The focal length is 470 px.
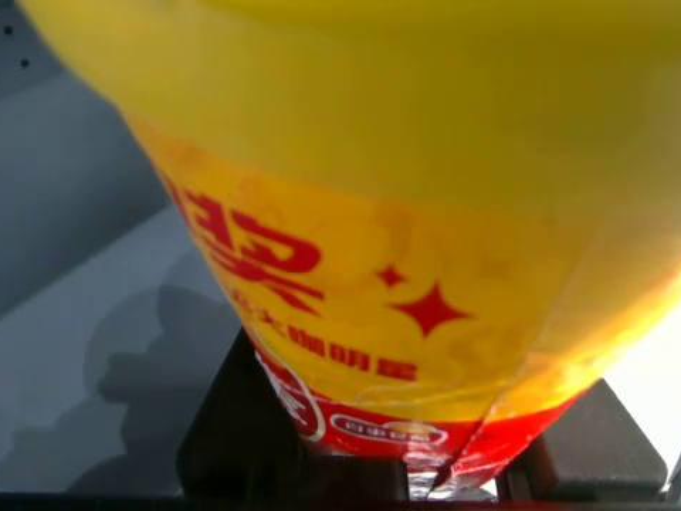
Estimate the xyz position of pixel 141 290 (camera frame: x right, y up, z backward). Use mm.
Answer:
(-103, -18, -244)

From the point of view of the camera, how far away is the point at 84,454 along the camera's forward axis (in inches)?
7.68

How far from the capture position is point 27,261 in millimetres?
241

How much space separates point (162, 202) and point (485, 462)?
0.255m

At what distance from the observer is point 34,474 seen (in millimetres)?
188

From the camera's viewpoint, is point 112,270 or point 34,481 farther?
point 112,270

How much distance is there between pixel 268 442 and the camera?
70mm

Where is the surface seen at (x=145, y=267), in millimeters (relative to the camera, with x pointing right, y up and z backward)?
(-104, -6, -252)

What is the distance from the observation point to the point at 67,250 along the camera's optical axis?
0.249m

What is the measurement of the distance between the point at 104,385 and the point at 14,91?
21.4cm

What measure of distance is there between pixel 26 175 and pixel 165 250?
9.5cm

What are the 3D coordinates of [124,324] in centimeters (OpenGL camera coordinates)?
(-10.6, -3.4, -23.1)

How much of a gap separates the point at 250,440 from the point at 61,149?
0.929 feet

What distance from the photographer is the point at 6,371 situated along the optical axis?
0.684ft

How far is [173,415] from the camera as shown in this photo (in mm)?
211

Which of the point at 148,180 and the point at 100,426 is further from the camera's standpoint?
the point at 148,180

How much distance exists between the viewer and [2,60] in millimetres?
290

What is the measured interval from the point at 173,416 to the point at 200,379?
0.066ft

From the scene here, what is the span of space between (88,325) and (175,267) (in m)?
0.051

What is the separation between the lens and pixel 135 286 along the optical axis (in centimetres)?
24.5
